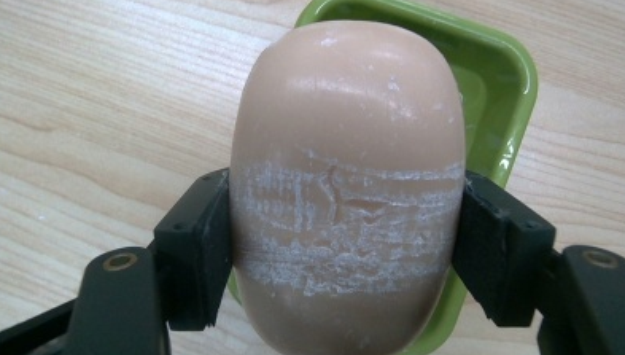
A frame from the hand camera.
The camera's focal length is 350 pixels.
> Range to the green soap dish @ column 498, row 78?
About 138 mm from the camera.
> Distance of the surface at column 357, row 101 from the lens?
Around 64 mm.
> Of the surface at column 415, row 56 and the surface at column 555, row 201, which lies nearer to the camera?
The surface at column 415, row 56 is closer to the camera.
> Checking: how far is the surface at column 563, row 48 from my camera right now?
Around 155 mm.
> Depth-wise, which is further back, the surface at column 409, row 97 or the surface at column 73, row 39?
That's the surface at column 73, row 39.
